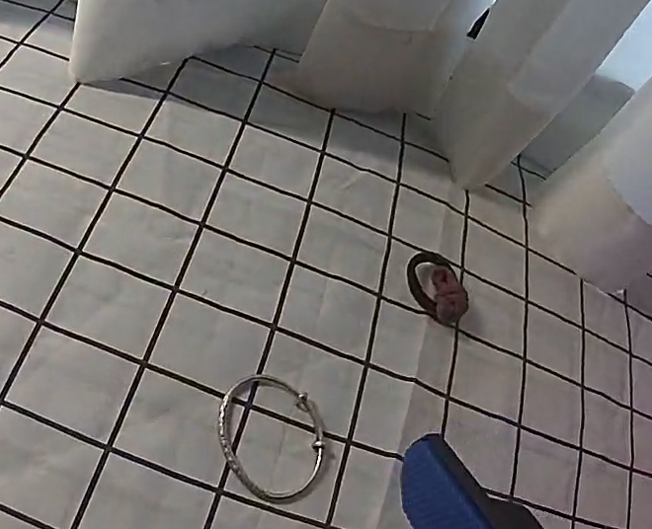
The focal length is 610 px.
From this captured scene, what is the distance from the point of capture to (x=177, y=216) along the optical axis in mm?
286

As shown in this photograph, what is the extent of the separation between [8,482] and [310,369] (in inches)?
5.44

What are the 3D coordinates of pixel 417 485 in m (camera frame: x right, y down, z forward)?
(0.020, 0.042, 0.113)

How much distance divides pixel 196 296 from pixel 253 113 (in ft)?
0.42

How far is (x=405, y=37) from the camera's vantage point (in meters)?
0.33

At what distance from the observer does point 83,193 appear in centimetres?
27.3

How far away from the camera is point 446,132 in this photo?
14.79 inches

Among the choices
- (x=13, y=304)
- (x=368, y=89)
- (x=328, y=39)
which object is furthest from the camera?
(x=368, y=89)

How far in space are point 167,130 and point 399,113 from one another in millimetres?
160

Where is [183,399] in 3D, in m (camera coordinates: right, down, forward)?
(-0.058, 0.056, 0.241)

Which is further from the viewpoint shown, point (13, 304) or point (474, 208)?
point (474, 208)

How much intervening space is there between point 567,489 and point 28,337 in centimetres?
28.0

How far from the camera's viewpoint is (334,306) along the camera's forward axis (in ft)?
0.96

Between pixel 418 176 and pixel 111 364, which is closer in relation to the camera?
pixel 111 364

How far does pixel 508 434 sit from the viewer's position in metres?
0.30

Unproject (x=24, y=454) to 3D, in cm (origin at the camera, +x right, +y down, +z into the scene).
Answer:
(-11.2, 7.4, 20.3)

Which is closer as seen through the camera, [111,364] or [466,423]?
[111,364]

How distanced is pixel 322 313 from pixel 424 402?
6.6 centimetres

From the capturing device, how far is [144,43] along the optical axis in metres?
0.30

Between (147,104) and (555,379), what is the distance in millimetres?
278

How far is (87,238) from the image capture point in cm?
26.2

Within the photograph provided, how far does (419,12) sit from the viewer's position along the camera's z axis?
0.32m

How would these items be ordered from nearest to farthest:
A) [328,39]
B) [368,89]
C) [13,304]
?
[13,304] < [328,39] < [368,89]
